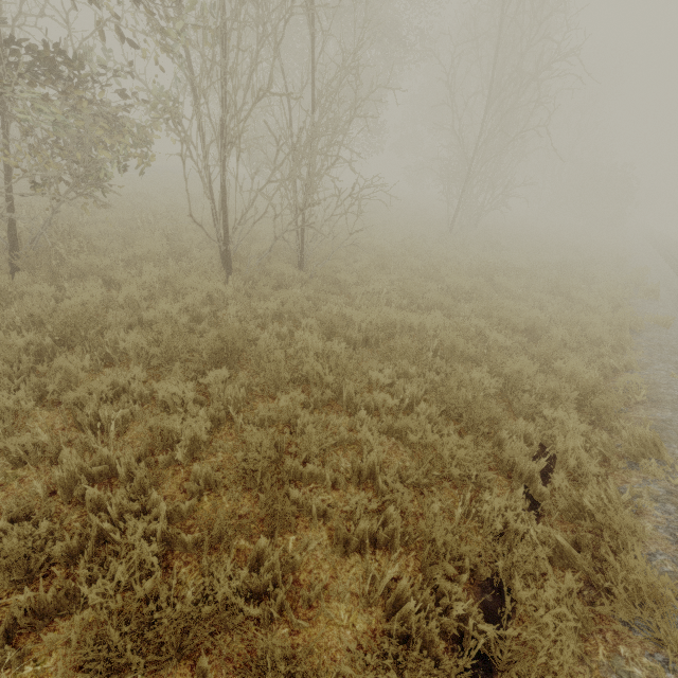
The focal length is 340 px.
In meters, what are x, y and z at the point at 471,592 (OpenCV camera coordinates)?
(1.11, 2.12, 2.84)

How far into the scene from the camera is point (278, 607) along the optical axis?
2.43 m

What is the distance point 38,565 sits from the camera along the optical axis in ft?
7.89

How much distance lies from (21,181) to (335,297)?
13557mm

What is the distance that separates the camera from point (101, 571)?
232 cm

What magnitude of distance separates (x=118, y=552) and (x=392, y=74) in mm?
19924

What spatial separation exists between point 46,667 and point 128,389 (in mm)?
2629

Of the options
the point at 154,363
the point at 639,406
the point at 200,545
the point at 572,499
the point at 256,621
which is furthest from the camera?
the point at 639,406

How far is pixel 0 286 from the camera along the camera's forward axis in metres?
5.30

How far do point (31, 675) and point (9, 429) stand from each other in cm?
231

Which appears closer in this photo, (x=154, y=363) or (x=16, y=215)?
(x=154, y=363)

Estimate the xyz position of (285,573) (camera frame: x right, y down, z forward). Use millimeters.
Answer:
(-433, 1901, 2746)

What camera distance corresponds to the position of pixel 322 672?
68.9 inches

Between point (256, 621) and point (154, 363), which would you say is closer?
point (256, 621)

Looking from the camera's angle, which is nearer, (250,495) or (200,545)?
(200,545)

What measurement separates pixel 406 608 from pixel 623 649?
5.13ft

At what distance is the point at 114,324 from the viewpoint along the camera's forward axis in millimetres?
5160

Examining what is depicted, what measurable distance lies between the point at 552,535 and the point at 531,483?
0.86 metres

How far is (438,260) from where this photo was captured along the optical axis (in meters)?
11.3

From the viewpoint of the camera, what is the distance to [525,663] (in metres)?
2.17

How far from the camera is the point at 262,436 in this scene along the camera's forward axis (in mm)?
3545

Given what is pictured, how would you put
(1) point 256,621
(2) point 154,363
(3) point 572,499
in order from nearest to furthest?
(1) point 256,621
(3) point 572,499
(2) point 154,363

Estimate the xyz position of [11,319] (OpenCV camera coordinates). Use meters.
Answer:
(-4.64, -0.28, 4.80)
